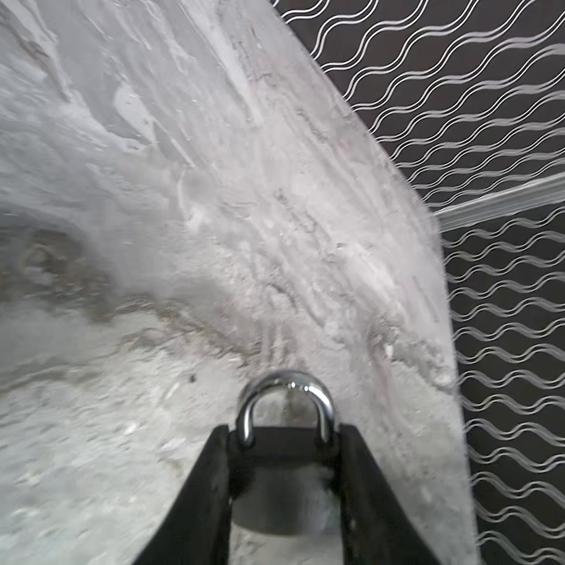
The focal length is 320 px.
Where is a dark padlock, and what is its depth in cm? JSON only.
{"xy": [285, 462], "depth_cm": 8.5}
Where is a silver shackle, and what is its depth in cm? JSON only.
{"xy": [285, 379], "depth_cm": 8.4}
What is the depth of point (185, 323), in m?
0.193
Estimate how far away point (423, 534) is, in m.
0.376
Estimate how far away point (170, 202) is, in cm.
20.1
